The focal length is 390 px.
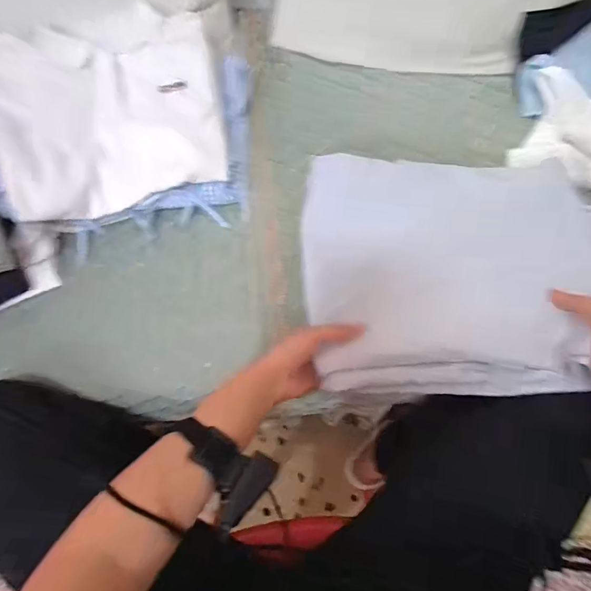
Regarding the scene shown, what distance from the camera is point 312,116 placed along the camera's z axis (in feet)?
2.14

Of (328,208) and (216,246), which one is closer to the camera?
(328,208)

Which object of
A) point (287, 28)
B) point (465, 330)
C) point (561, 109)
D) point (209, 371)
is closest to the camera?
point (465, 330)

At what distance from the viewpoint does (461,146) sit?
24.23 inches

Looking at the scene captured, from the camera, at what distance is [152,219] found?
0.57 m

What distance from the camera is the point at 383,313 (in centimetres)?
47.0

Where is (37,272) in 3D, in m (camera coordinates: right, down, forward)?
(-0.363, -0.031, 0.554)

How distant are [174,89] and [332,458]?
0.75 m

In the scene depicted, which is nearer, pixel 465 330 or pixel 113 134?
pixel 465 330

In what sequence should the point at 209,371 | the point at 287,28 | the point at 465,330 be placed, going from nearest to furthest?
the point at 465,330
the point at 209,371
the point at 287,28

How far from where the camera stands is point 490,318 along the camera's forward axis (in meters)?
0.45

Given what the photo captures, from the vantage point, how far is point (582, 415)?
1.420 ft

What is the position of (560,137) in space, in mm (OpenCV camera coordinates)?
(374, -222, 576)

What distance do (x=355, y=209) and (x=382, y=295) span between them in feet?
0.36

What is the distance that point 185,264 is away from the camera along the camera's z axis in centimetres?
55.8

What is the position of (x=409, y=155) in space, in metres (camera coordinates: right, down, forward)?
(0.175, -0.214, 0.623)

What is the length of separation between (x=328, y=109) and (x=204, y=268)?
0.34 meters

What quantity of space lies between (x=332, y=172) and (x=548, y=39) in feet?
1.49

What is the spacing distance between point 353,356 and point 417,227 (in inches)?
6.85

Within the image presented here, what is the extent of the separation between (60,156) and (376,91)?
493 millimetres

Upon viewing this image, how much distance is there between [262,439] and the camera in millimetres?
846

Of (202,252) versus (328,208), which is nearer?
(328,208)

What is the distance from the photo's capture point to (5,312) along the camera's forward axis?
21.30 inches
